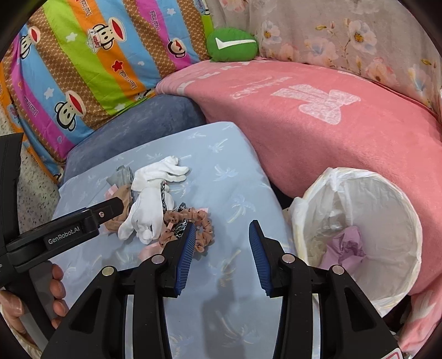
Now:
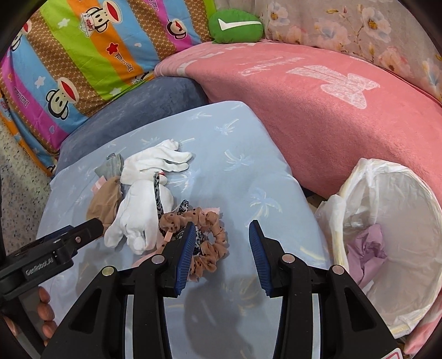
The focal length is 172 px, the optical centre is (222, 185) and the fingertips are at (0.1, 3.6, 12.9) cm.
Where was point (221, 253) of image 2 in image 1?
[208, 239]
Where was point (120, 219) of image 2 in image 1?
[132, 217]
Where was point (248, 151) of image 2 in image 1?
[233, 165]
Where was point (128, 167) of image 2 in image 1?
[137, 177]
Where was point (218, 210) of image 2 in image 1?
[207, 210]
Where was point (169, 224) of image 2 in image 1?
[171, 217]
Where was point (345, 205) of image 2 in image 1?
[308, 206]
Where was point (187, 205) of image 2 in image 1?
[184, 206]
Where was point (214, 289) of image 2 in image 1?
[202, 268]
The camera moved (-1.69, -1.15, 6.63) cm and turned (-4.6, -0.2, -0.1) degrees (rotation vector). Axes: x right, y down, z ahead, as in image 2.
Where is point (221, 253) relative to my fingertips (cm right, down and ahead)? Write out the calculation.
Same point in image 1: (208, 239)
Lens distortion: small
Corrected for the turn = (208, 239) rotated by (4.6, 0.2, 0.1) degrees = (209, 224)
Disparity in y = 224 - 253 = -29 px
Pixels from centre = 224 - 185 = 39 px
Depth = (focal length * move down - pixels from centre * move ahead) / disparity = (172 * (-1.15) - 39 * 6.63) / (-29) = (-197.8 - 258.57) / (-29) = -456.37 / (-29) = 15.7 cm
Right of the camera ≈ 0.0 cm
Down from the camera ≈ 6.6 cm
Offset = (right, down, depth) - fingertips = (0.0, 6.6, 15.7) - (0.1, 3.6, 12.9) = (-0.1, 3.0, 2.8) cm
If I closed now, would that point be between the fingertips? no
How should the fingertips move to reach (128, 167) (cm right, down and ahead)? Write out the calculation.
Same point in image 1: (137, 177)
Lens distortion: too large to triangulate
Depth by eye ≈ 22.8 cm
Right of the camera ≈ -14.1 cm
Down from the camera ≈ -2.8 cm
Offset = (right, down, depth) - fingertips = (-14.1, -2.8, 22.8) - (0.1, 3.6, 12.9) = (-14.2, -6.4, 9.9) cm
If I closed now, would that point be between the fingertips? no
